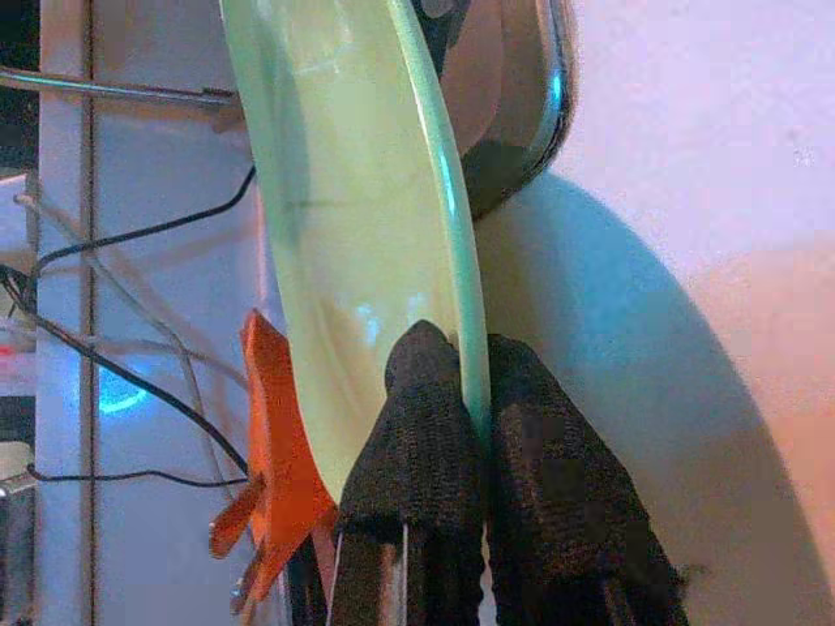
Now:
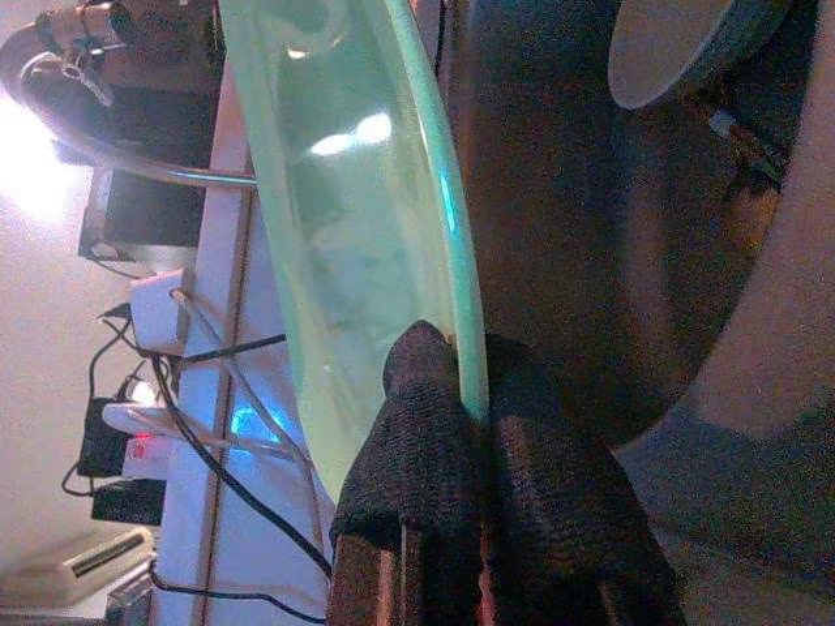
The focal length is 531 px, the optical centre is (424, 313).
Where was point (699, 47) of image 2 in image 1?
out of view
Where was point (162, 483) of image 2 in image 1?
[30, 398]
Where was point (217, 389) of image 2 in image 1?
[79, 285]
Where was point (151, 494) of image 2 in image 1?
[19, 411]
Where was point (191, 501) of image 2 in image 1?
[66, 396]
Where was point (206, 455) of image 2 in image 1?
[79, 343]
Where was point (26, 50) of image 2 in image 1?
out of view
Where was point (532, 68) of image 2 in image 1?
out of view
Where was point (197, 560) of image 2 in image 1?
[79, 449]
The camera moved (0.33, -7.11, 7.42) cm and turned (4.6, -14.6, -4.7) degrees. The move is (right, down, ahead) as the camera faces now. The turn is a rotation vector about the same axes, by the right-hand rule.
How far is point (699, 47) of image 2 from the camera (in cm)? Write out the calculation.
In image 1: out of view, so can't triangulate
Depth by eye ≈ 33.2 cm
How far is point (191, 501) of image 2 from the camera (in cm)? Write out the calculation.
In image 1: (66, 396)
Lens distortion: small
With the camera's turn undone = (66, 396) rotated by (-4.6, 14.6, 4.7) degrees = (228, 406)
Shift in y = 406 - 501 = -95 px
Pixels from centre = 406 - 313 = 93 px
Depth = (focal length × move down - pixels from centre × move ahead) / shift = (531 × (-7.11) - 93 × 7.42) / (-95) = (-3775.41 - 690.06) / (-95) = -4465.47 / (-95) = 47.0 cm
